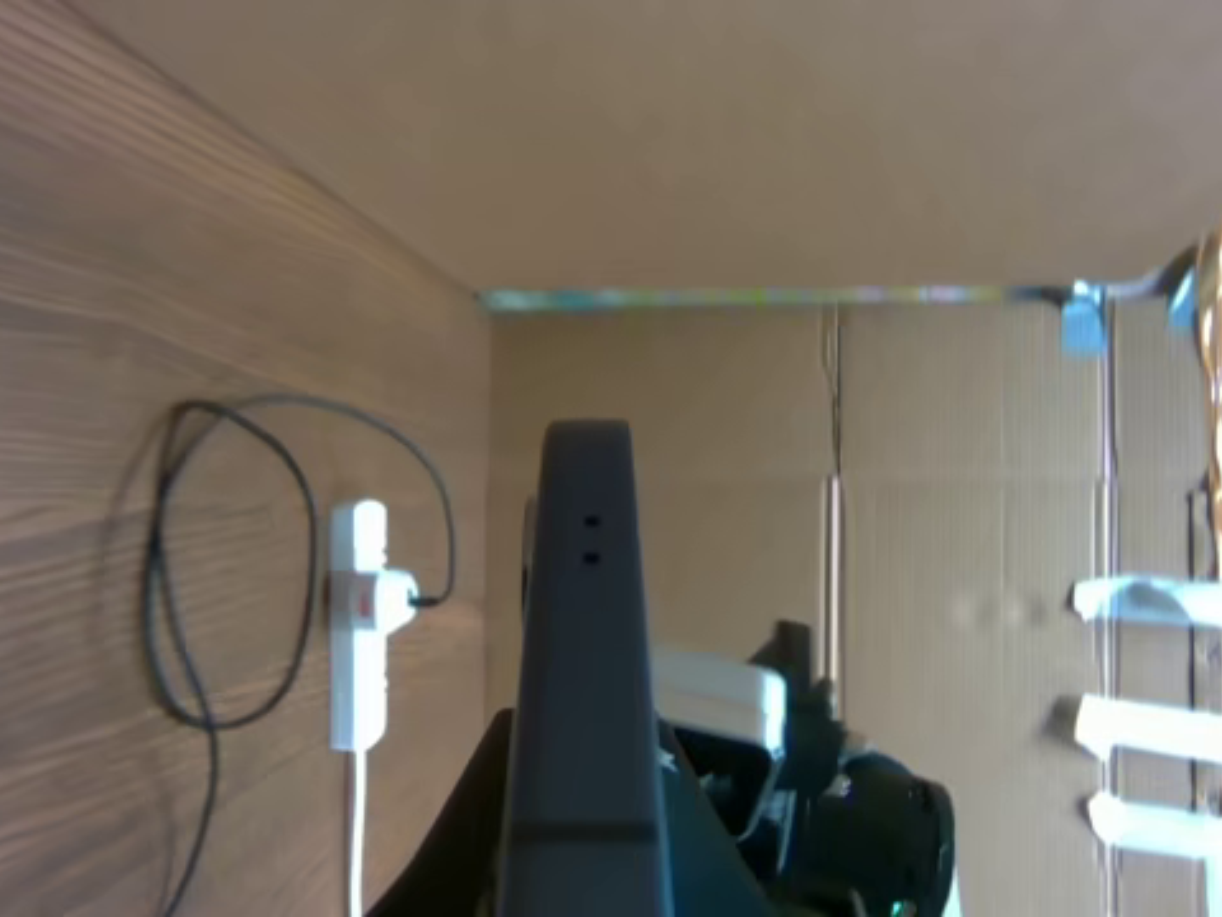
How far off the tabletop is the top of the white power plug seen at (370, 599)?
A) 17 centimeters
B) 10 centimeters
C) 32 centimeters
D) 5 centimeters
D)
